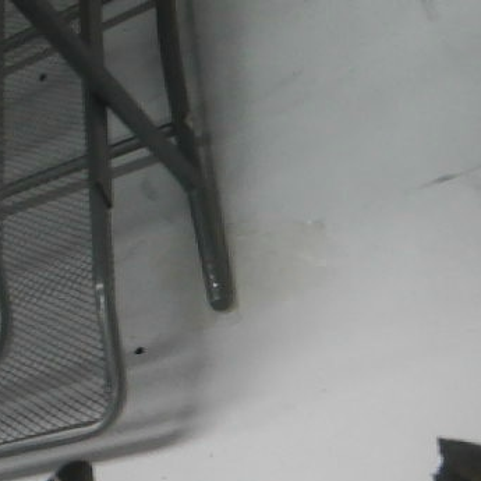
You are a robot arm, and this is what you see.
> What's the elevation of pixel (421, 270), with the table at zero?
0.0 centimeters.
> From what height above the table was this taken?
26.3 centimeters.
